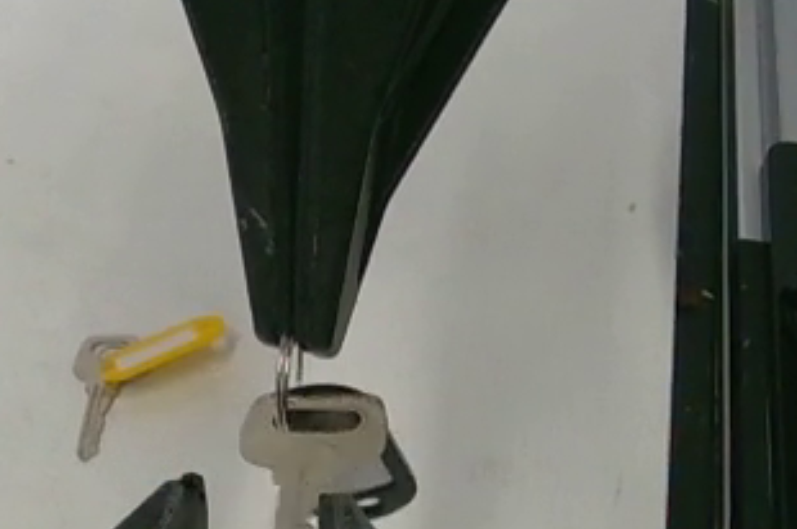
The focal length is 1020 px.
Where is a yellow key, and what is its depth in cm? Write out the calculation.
Pixel: (201, 332)
Edge pixels: (103, 373), (224, 322)
Size in the image = √((224 - 103)² + (373 - 322)²) = 131 px
Actual size ≈ 4.7 cm
Depth = focal length × actual size / size in the image = 1020 × 4.7 / 131 = 36.6 cm
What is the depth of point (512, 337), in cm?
37.5
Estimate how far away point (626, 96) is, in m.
0.45
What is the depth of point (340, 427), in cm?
17.0
